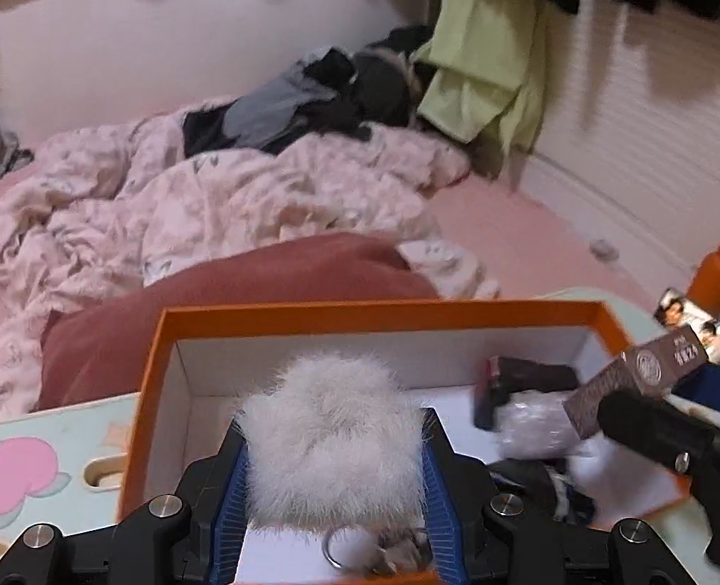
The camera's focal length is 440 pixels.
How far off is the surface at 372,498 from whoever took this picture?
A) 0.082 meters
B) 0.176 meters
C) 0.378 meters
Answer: A)
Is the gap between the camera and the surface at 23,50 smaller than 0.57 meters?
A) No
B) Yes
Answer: A)
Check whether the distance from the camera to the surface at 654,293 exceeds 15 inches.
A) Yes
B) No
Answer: A)
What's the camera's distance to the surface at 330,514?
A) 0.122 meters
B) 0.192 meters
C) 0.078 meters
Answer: C)
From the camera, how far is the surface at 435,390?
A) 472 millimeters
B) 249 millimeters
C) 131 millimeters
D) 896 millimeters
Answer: B)
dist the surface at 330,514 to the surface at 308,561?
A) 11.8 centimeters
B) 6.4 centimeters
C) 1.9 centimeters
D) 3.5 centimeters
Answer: A)
